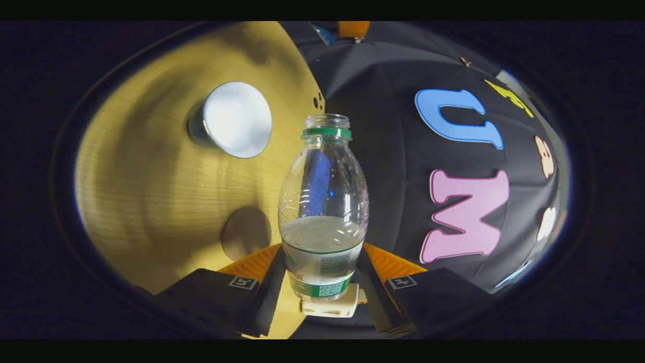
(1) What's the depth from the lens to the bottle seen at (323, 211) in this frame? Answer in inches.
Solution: 3.9 in
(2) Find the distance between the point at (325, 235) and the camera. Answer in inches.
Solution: 3.9 in
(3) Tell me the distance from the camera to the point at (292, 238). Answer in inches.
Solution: 4.0 in
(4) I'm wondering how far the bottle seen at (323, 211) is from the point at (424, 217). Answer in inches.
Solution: 21.0 in
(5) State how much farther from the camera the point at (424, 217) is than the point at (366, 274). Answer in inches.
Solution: 15.2 in
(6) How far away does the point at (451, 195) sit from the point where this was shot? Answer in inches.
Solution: 17.6 in
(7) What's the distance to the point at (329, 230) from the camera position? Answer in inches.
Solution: 3.9 in
